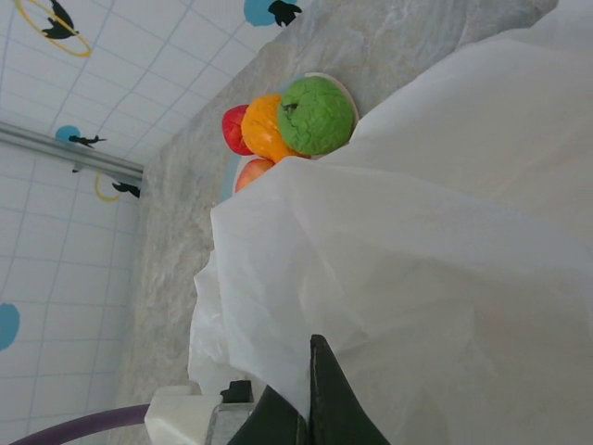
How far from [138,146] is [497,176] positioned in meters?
0.779

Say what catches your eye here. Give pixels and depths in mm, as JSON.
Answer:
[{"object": "plastic bag", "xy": [445, 278], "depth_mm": 209}]

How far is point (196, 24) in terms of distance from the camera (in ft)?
1.705

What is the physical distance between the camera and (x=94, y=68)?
591 mm

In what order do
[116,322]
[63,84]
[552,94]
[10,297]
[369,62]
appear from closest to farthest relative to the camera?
[552,94] < [369,62] < [63,84] < [10,297] < [116,322]

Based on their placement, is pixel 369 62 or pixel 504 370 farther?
pixel 369 62

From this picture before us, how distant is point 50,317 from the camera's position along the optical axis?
702mm

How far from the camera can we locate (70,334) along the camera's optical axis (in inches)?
28.24

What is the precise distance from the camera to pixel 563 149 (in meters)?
0.200

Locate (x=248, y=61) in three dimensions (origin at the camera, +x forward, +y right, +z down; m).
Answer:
(0.588, -0.083, -0.263)

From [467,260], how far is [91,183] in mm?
852

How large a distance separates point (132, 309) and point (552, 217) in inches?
28.37

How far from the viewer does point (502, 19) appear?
0.864 feet

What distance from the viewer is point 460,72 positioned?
20.9cm

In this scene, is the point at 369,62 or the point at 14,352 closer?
the point at 369,62

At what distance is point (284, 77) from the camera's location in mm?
470

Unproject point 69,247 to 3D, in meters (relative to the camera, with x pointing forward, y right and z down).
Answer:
(0.757, -0.487, 0.053)

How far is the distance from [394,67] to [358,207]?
0.614ft
